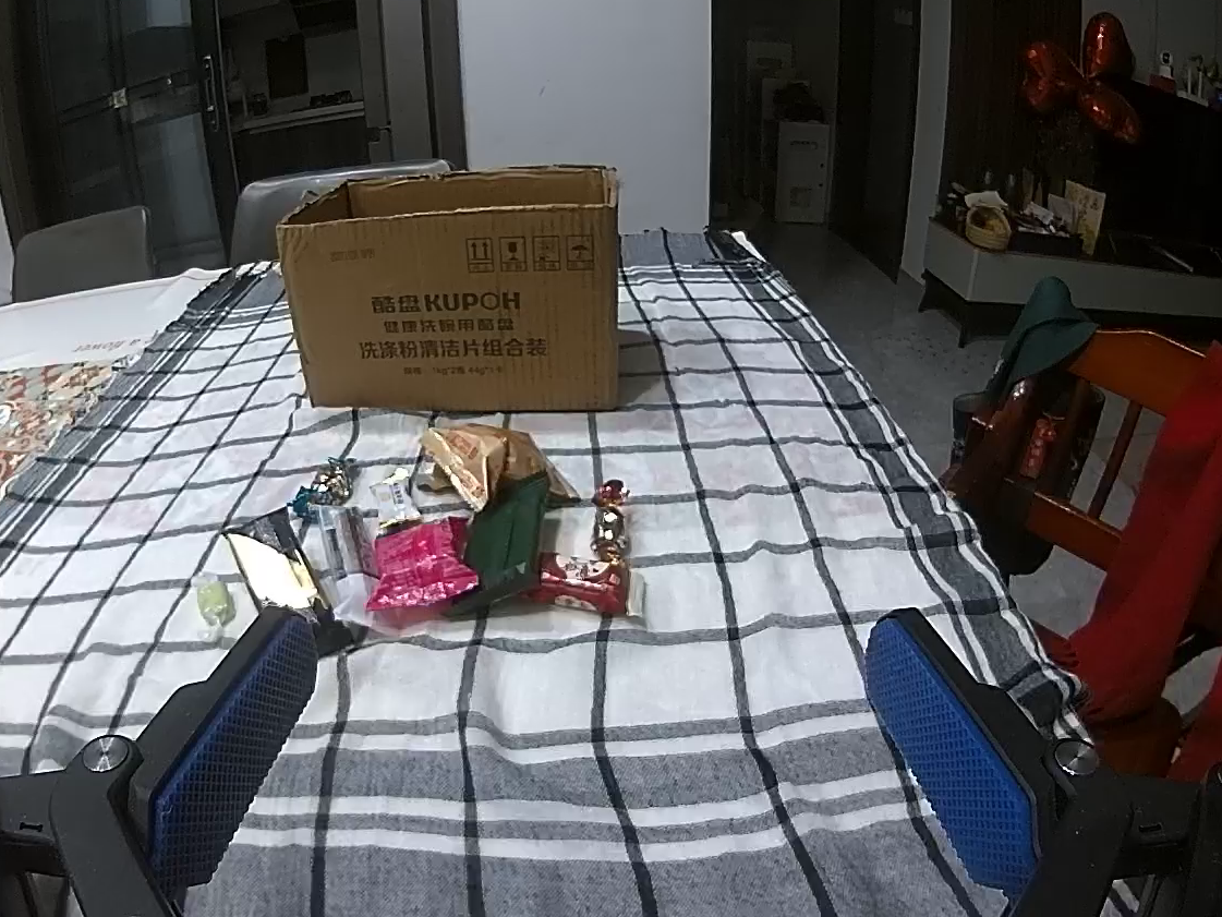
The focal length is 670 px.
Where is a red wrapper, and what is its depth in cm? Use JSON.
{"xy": [583, 583], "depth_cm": 31.0}
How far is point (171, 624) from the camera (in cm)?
30.1
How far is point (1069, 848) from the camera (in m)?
0.04
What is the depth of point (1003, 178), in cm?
219.7
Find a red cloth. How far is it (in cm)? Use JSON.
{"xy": [1140, 623], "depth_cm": 39.0}
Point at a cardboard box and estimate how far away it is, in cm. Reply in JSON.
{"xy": [462, 288], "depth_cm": 42.7}
